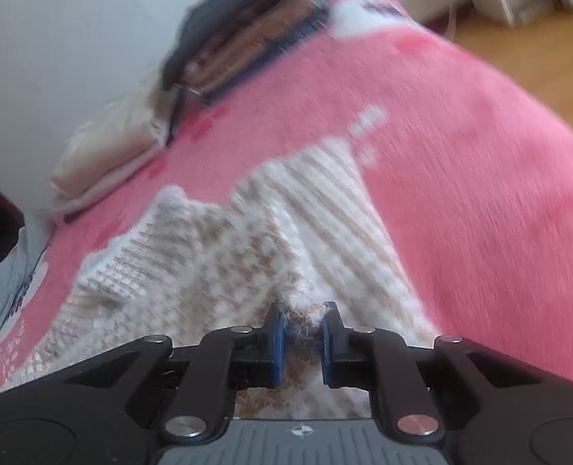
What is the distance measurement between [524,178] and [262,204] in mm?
156

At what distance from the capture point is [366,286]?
17.7 centimetres

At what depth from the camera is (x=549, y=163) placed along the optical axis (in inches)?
6.92

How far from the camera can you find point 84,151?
0.582 metres

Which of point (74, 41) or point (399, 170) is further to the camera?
point (74, 41)

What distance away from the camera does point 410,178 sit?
226mm

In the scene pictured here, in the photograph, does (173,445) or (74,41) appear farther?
(74,41)

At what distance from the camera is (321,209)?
0.215 m

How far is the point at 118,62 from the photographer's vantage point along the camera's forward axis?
4.459 feet

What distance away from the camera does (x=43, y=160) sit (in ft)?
5.264

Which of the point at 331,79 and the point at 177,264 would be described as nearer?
the point at 177,264

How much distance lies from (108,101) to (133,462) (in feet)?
5.514

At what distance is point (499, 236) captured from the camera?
0.168m

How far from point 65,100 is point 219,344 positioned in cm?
173.0

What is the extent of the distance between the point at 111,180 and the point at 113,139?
69 millimetres

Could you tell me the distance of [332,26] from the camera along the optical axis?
48.8 centimetres

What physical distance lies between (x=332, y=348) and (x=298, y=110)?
1.043 ft

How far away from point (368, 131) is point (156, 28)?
1344mm

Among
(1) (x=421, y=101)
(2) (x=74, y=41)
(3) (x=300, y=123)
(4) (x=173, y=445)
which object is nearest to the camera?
(4) (x=173, y=445)

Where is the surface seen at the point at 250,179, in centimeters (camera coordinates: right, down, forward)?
(-2.6, -3.8, 28.4)

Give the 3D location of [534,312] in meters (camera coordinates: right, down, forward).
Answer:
(0.100, 0.034, 0.137)

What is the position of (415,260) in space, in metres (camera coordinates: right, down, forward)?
(0.063, 0.014, 0.188)

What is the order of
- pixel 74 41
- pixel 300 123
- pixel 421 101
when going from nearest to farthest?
1. pixel 421 101
2. pixel 300 123
3. pixel 74 41
